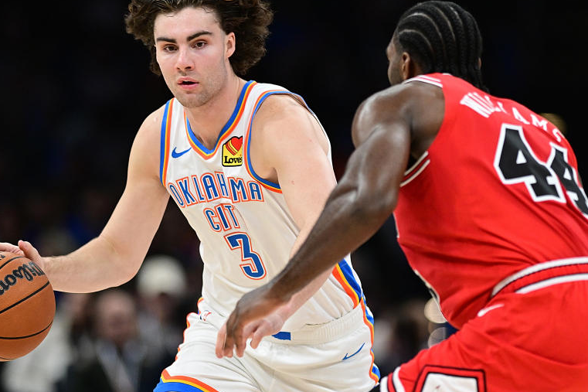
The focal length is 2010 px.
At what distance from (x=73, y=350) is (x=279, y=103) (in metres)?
10.1

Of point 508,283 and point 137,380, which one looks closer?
point 508,283

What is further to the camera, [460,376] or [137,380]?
[137,380]

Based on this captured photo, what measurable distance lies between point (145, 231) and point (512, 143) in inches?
147

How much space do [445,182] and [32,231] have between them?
16699mm

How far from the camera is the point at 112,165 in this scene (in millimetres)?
25587

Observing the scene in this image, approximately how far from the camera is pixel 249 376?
9352 mm

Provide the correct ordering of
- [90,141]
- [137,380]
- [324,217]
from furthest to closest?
[90,141] > [137,380] > [324,217]

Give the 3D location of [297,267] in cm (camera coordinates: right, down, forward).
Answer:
(1, 23, 644)

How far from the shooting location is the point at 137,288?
22263 mm

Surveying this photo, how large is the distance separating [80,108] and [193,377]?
58.8 ft

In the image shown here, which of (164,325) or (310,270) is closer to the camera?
(310,270)

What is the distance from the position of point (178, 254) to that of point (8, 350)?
14242mm

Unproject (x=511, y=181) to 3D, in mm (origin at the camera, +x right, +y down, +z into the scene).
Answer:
(722, -49, 6678)

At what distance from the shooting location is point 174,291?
20842 mm

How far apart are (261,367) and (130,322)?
9.69m

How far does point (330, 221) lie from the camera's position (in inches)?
249

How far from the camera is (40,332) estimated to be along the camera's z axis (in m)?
9.27

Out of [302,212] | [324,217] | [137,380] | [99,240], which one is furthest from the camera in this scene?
[137,380]

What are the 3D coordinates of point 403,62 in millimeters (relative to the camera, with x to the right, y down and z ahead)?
(405, -493, 7430)

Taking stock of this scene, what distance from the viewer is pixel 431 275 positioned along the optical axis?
704 centimetres

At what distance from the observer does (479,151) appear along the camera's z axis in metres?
6.71

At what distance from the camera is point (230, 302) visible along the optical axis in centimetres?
955
